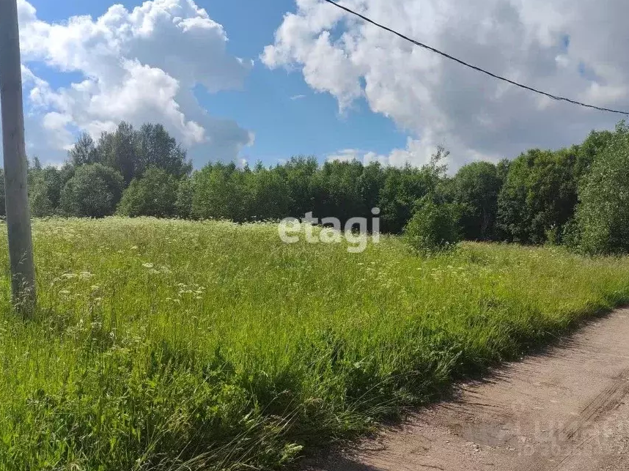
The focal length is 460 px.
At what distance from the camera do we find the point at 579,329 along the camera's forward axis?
743cm

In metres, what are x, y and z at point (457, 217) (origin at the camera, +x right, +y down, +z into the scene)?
(4.87, -0.63, 15.62)

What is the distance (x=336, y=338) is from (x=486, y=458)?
5.73ft

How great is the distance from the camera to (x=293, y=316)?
5245mm

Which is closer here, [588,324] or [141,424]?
[141,424]

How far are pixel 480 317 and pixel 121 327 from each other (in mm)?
4343

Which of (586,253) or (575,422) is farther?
(586,253)

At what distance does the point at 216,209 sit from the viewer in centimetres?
4290

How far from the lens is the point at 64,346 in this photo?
3.86m

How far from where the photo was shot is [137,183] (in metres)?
54.6

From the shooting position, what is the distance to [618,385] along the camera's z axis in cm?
476

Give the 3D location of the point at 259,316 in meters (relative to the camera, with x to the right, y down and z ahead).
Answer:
(-0.60, 0.88, 5.10)

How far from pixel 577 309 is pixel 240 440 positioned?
6998 mm

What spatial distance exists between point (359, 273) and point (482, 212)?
5011cm

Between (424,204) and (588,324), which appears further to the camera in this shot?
(424,204)

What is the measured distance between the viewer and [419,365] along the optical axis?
15.0 feet

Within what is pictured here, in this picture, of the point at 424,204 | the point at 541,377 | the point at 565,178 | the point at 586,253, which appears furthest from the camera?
the point at 565,178

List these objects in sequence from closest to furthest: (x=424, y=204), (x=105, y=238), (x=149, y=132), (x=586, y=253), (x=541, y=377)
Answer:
(x=541, y=377), (x=105, y=238), (x=424, y=204), (x=586, y=253), (x=149, y=132)

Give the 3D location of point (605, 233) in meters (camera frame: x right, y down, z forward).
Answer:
(15.13, -0.11, 23.58)

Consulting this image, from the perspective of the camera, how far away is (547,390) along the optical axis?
4.59 metres

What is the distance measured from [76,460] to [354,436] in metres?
1.90

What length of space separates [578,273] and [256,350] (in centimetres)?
996

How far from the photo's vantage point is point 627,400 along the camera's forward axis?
436 centimetres
